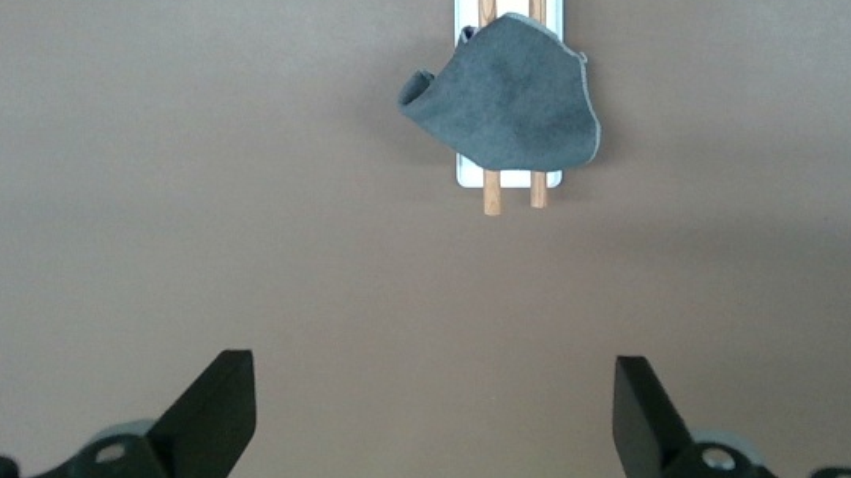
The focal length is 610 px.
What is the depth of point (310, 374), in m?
0.677
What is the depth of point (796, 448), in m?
0.653
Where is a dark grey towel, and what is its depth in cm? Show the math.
Position in the image: (509, 104)
Endpoints: (453, 54), (591, 157)
Size in the image = √((591 - 453)² + (157 - 54)²) = 172 px
True size ≈ 14.9 cm
Distance = focal length · true size / size in the image = 610 · 14.9 / 172 = 52.8 cm
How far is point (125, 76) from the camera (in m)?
0.642
